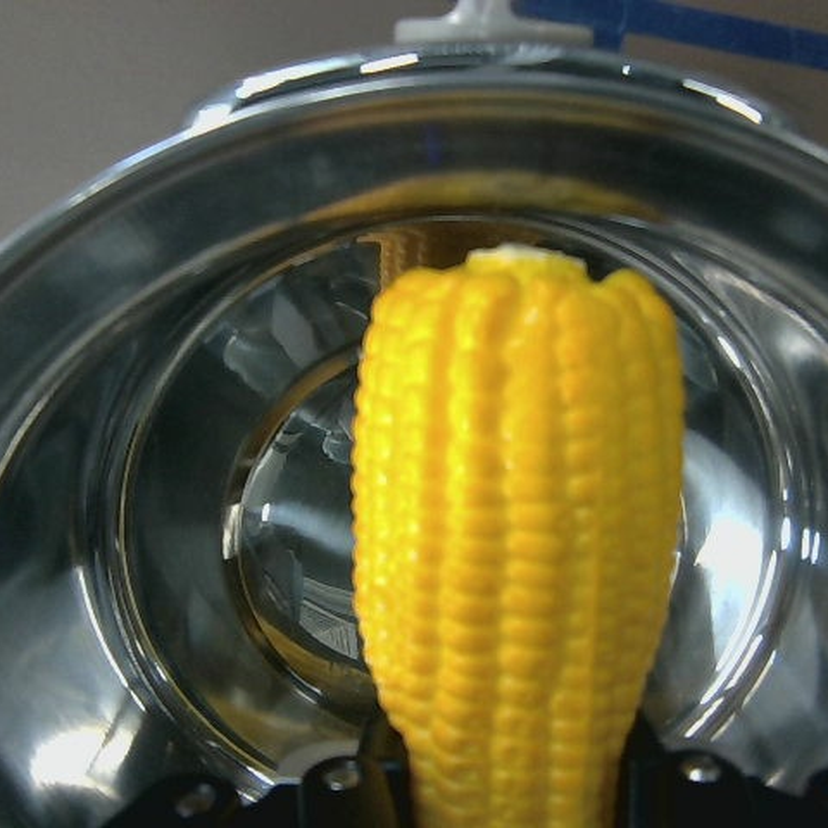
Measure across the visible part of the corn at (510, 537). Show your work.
Actual size ≈ 4.9 cm
Endpoints: (356, 537), (675, 537)
Size in the image = 675 − 356 = 319 px
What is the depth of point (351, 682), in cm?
23.9
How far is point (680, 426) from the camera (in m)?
0.120
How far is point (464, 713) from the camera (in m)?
0.117
